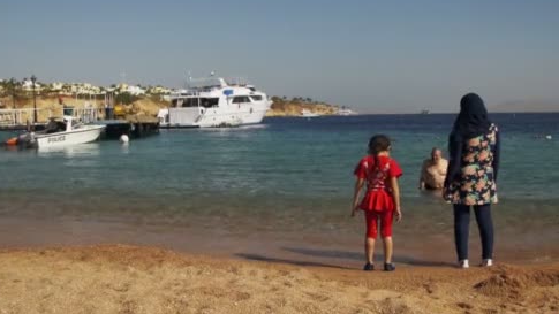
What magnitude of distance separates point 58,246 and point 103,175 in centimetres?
998

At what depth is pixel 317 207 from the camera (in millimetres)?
9869

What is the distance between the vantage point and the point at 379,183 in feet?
17.5

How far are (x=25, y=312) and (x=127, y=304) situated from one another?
26.7 inches

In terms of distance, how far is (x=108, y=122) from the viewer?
4301 centimetres

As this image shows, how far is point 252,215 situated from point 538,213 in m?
4.61

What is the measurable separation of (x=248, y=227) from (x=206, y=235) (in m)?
0.74

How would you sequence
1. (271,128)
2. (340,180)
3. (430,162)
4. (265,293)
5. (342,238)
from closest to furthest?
1. (265,293)
2. (342,238)
3. (430,162)
4. (340,180)
5. (271,128)

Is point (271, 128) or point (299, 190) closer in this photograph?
point (299, 190)

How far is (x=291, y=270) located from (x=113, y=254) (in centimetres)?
197

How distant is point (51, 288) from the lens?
4642 mm

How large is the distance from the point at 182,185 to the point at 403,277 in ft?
30.5

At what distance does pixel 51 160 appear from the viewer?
22965 millimetres

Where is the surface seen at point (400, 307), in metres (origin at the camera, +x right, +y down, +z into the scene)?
(0.87, 1.09, 4.02)

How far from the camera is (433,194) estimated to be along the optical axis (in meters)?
10.5

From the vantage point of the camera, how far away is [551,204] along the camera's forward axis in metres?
9.74

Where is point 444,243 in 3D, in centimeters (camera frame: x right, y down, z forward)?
(206, 108, 694)

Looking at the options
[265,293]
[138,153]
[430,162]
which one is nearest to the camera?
[265,293]

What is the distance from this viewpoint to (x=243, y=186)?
43.3 feet

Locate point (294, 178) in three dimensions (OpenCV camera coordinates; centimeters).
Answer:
(40, 58, 1479)

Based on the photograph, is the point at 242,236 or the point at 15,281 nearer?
the point at 15,281

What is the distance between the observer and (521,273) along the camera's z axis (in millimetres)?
4855

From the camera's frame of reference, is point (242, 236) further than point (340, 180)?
No
